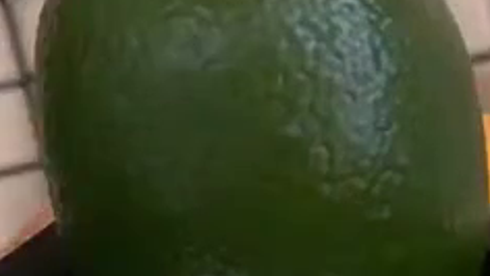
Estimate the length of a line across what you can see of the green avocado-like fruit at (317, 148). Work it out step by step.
Physical size ~ 4.8 cm
Edge pixels: (48, 180), (483, 129)
Size in the image = sqrt((483 - 48)**2 + (180 - 129)**2) = 438 px
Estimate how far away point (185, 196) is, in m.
0.065
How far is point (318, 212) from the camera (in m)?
0.065
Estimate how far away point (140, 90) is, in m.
0.066
